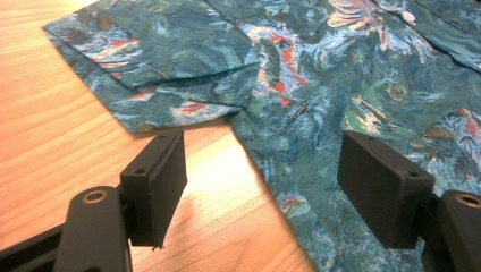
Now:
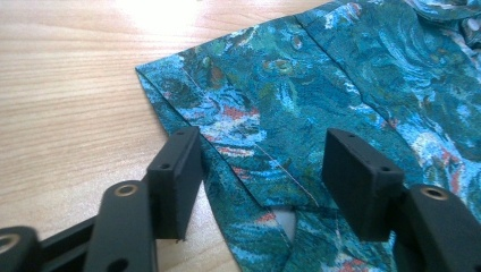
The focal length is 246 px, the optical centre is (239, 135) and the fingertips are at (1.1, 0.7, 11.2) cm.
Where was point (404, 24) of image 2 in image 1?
out of view
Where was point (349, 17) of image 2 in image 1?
out of view
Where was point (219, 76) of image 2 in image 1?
[108, 23]
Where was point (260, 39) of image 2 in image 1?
out of view
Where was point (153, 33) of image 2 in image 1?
[70, 4]
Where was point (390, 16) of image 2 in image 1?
out of view
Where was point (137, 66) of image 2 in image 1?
[43, 25]
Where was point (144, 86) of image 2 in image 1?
[49, 37]
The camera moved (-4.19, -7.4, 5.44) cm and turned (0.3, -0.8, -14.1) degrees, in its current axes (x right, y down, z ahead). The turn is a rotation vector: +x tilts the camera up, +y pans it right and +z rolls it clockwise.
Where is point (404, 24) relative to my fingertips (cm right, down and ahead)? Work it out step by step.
Match in image 1: out of view, so can't triangulate
Depth ≈ 18.2 cm
Right of the camera ≈ 12.4 cm
Down from the camera ≈ -8.3 cm
From the fingertips = (right, down, depth) − fingertips = (12.4, -8.3, 18.2) − (1.1, 0.7, 11.2) = (11.3, -9.0, 7.0) cm
Between the fingers? no
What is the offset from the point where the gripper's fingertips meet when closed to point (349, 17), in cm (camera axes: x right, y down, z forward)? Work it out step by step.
Match in image 1: out of view, so can't triangulate
Depth ≈ 17.4 cm
Right of the camera = (x − centre x) × depth ÷ focal length = (349 − 239) × 17.4 ÷ 246 = 7.8 cm
Down from the camera = (y − centre y) × depth ÷ focal length = (17 − 135) × 17.4 ÷ 246 = -8.3 cm
From the fingertips = (right, down, depth) − fingertips = (7.8, -8.3, 17.4) − (1.1, 0.7, 11.2) = (6.7, -9.0, 6.2) cm
Between the fingers? no
